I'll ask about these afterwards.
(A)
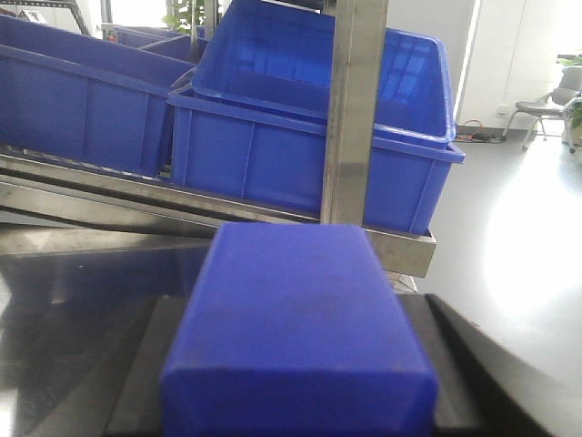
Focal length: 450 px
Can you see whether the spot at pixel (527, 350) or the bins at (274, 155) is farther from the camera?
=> the spot at pixel (527, 350)
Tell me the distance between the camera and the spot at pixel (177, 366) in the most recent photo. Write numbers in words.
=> seven centimetres
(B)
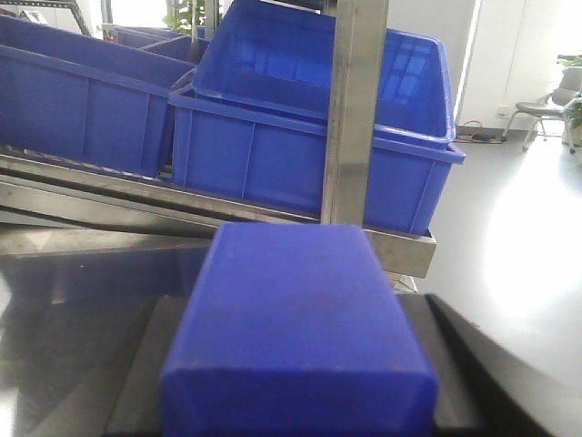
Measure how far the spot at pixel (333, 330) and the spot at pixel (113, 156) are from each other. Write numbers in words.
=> eighty centimetres
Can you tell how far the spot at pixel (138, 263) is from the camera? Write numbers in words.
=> sixty-two centimetres
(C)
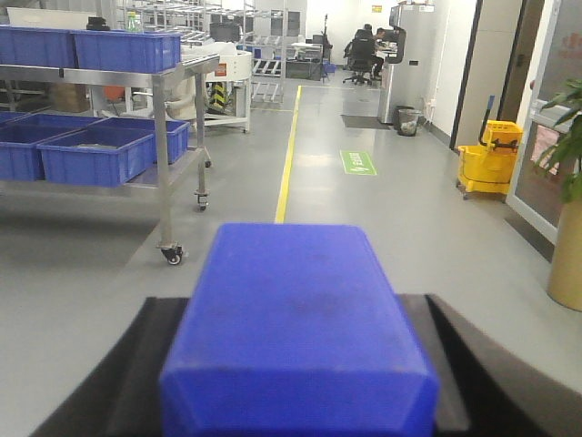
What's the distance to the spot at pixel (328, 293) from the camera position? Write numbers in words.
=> nine centimetres
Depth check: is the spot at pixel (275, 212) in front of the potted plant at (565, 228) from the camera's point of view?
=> no
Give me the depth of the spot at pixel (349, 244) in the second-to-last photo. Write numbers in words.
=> ten centimetres
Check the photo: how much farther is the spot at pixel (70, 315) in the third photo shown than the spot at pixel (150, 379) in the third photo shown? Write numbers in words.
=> one hundred sixty-six centimetres
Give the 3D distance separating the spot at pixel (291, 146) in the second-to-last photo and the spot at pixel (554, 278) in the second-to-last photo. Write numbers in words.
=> one hundred eighty-seven centimetres
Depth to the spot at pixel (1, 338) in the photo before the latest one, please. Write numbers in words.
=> forty-six centimetres
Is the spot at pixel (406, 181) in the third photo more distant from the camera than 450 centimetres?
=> no
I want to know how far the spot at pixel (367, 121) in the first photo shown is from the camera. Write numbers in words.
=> sixty-three centimetres
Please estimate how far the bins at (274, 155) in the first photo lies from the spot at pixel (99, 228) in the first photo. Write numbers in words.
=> thirty centimetres
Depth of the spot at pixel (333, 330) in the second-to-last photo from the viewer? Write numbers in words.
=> eight centimetres
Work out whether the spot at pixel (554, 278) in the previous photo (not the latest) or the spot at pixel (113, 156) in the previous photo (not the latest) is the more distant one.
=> the spot at pixel (554, 278) in the previous photo (not the latest)
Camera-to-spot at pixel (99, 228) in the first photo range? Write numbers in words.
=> seventy-two centimetres
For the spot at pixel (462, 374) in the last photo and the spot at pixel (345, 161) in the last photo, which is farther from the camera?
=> the spot at pixel (345, 161) in the last photo
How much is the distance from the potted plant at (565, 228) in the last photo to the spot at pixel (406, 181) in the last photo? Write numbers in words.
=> one hundred fifty-eight centimetres
